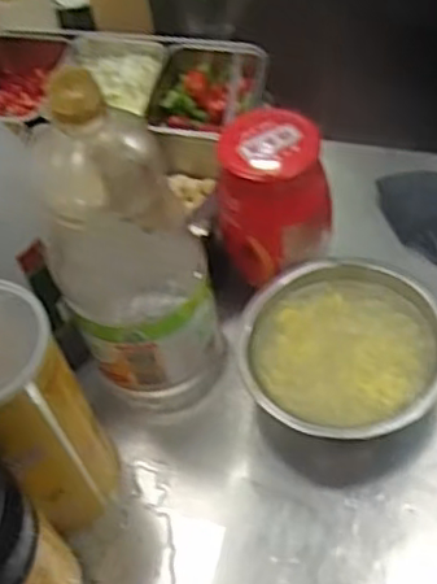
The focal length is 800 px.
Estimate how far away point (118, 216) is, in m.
0.54
